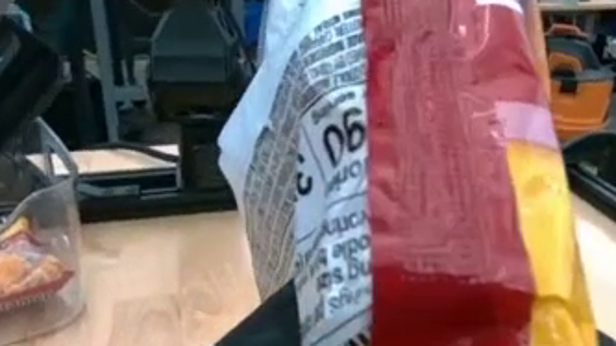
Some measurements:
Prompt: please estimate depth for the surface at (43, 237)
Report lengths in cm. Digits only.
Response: 37

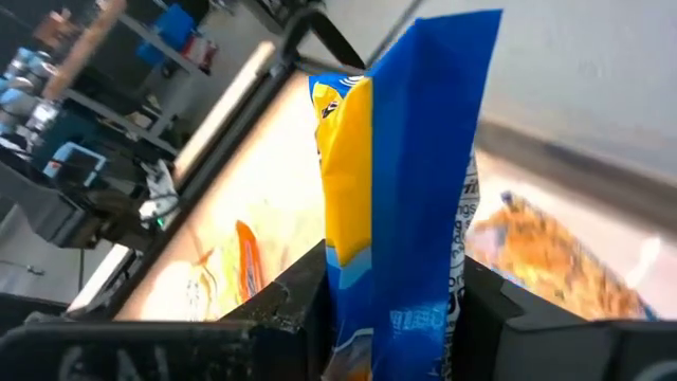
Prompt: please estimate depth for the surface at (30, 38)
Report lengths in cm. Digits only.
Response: 243

